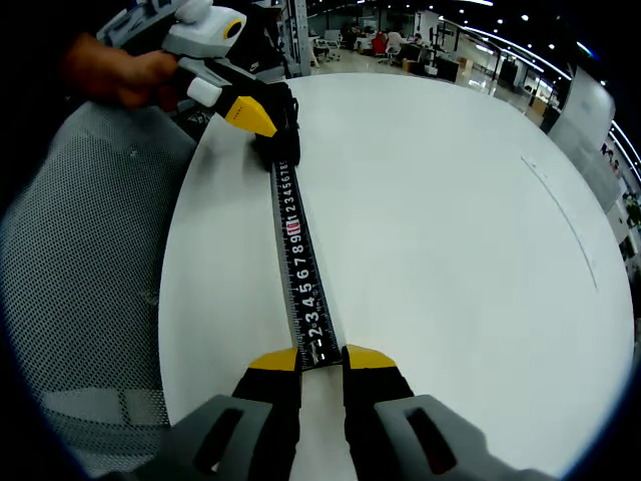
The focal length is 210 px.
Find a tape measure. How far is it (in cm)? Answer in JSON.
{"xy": [310, 320], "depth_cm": 12.6}
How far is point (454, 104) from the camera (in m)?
0.355
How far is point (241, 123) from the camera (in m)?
0.154
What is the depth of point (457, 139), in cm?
25.8
